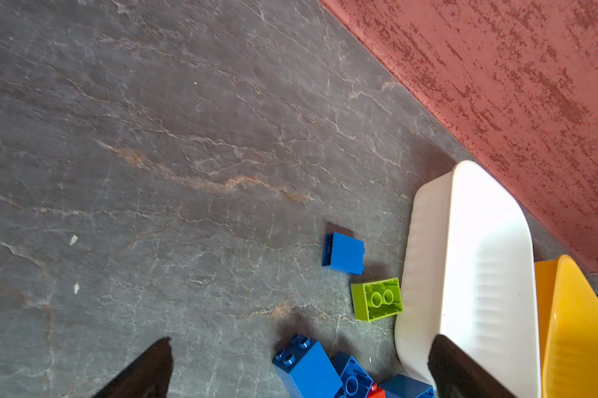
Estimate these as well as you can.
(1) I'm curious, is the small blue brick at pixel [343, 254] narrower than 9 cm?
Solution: yes
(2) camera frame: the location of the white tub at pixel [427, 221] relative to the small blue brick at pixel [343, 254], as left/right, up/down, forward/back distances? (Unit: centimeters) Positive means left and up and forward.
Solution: (-10, 3, 4)
